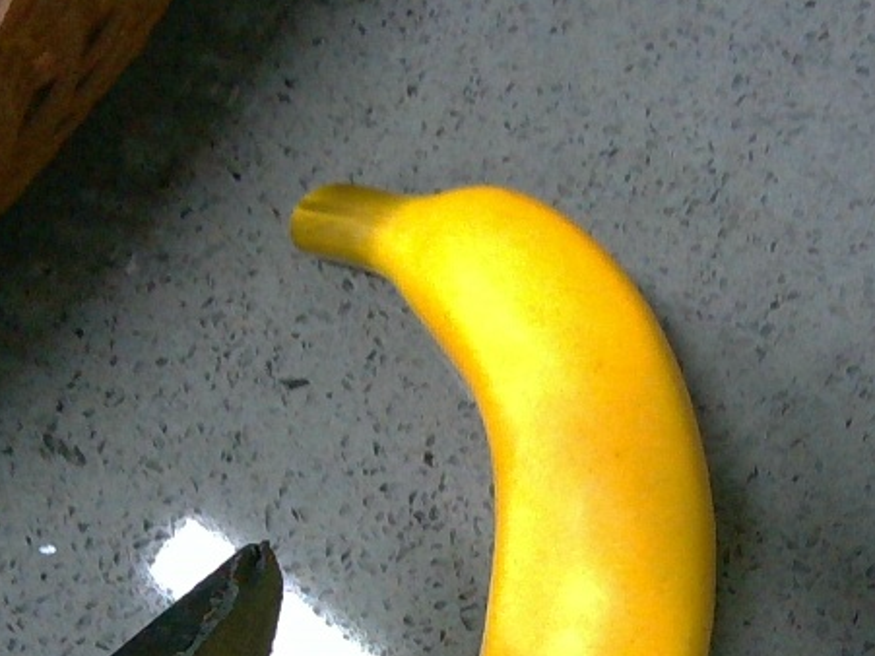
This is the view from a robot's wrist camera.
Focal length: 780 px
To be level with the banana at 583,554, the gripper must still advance 0.012 m.
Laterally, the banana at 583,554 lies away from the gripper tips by 0.004 m to the right.
